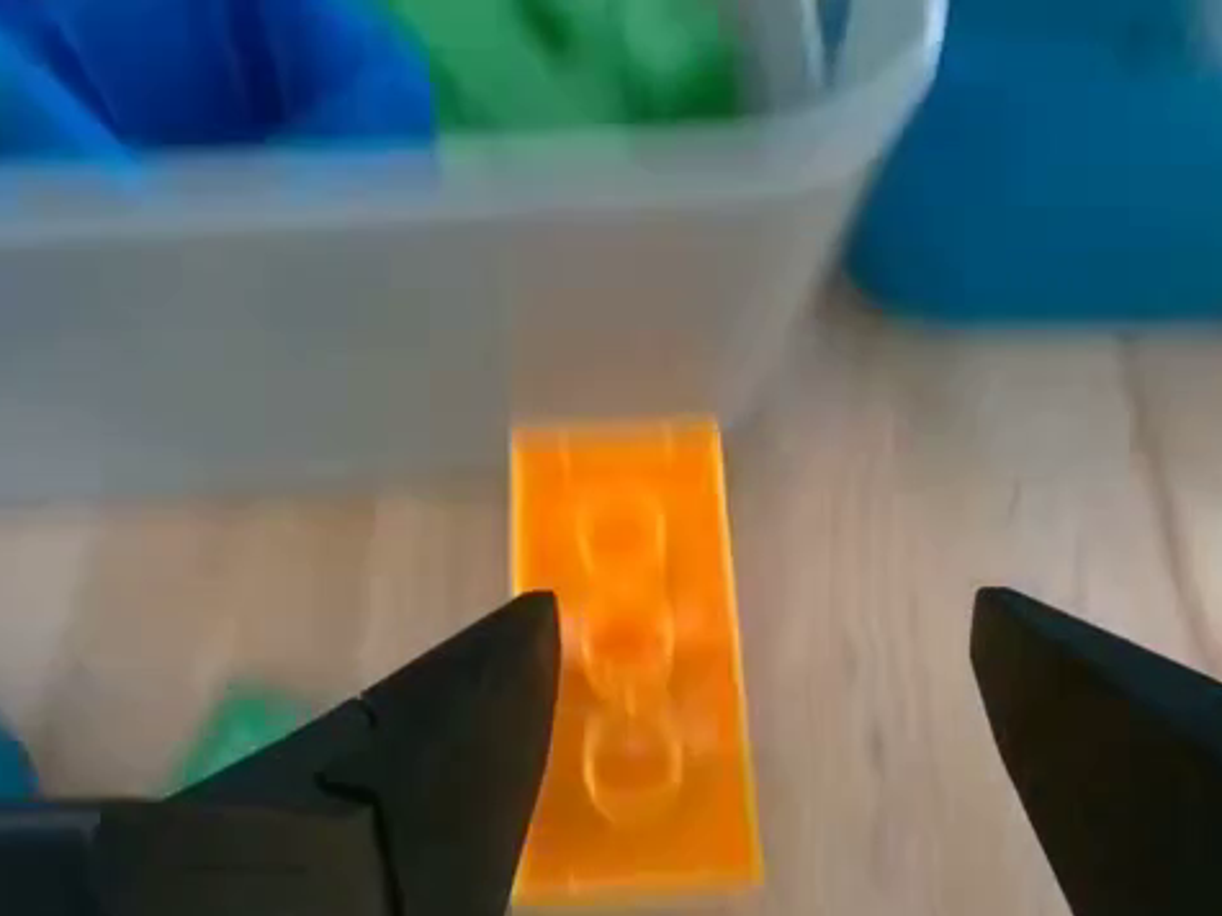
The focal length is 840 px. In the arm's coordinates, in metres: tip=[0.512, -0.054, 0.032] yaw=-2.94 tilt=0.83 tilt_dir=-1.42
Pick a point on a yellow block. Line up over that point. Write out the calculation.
Yellow block: pixel (644, 814)
Where the gripper would land: (736, 671)
Offset right in the picture ≈ -0.014 m
Offset up in the picture ≈ -0.024 m
Picture right, in the arm's axes = (cos(yaw), sin(yaw)) = (cos(-2.94), sin(-2.94)) = (-0.980, -0.200)
Picture up, in the arm's axes = (-sin(yaw), cos(yaw)) = (0.200, -0.980)
Move = offset right × picture right + offset up × picture up = -0.014 × (-0.980, -0.200) + (-0.024) × (0.200, -0.980) = (0.009, 0.026) m
Target = tip + move = (0.512, -0.054) + (0.009, 0.026) = (0.521, -0.028) m
Length of the move = √(0.009² + 0.026²) = 0.028 m
Lined up before the move (within 0.02 m)? 0.028 ≥ 0.02, so no
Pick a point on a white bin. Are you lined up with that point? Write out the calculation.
White bin: pixel (255, 322)
Where the gripper would land: (736, 671)
Offset right in the picture ≈ -0.062 m
Offset up in the picture ≈ 0.028 m
Picture right, in the arm's axes = (cos(yaw), sin(yaw)) = (cos(-2.94), sin(-2.94)) = (-0.980, -0.200)
Picture up, in the arm's axes = (-sin(yaw), cos(yaw)) = (0.200, -0.980)
Move = offset right × picture right + offset up × picture up = -0.062 × (-0.980, -0.200) + 0.028 × (0.200, -0.980) = (0.066, -0.015) m
Target = tip + move = (0.512, -0.054) + (0.066, -0.015) = (0.578, -0.069) m
Length of the move = √(0.066² + (-0.015)²) = 0.068 m
Lined up (within 0.02 m)? 0.068 ≥ 0.02, so no
